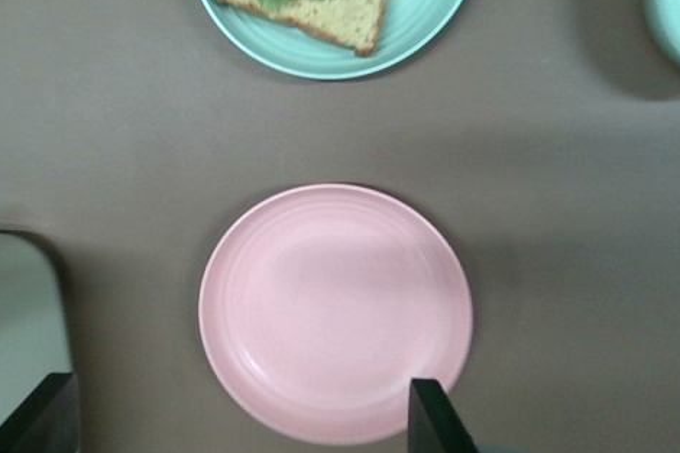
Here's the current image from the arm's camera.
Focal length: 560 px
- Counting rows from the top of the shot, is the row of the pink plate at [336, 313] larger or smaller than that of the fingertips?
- smaller
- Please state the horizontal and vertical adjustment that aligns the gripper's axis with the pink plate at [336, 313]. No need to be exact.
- right by 5 centimeters, then down by 5 centimeters
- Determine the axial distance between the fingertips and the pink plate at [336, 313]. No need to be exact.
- ~26 centimeters
